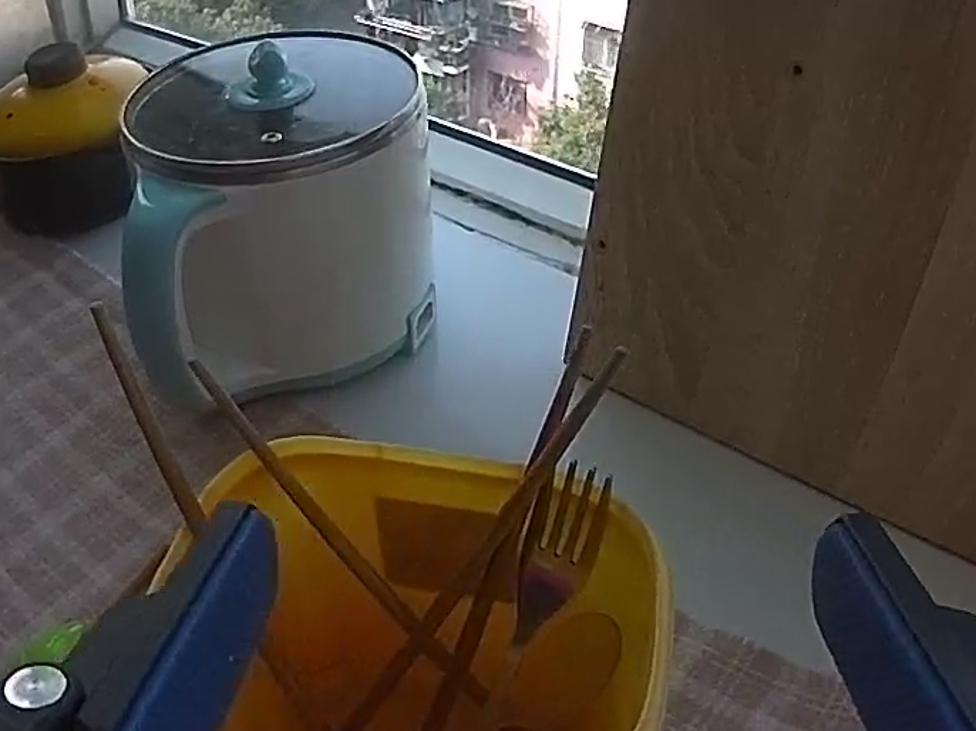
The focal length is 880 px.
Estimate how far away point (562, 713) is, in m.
0.295
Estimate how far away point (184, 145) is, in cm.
40.6
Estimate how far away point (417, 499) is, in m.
0.280
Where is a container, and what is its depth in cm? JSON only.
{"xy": [280, 223], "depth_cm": 40.9}
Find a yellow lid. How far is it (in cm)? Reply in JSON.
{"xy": [67, 103], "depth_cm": 56.0}
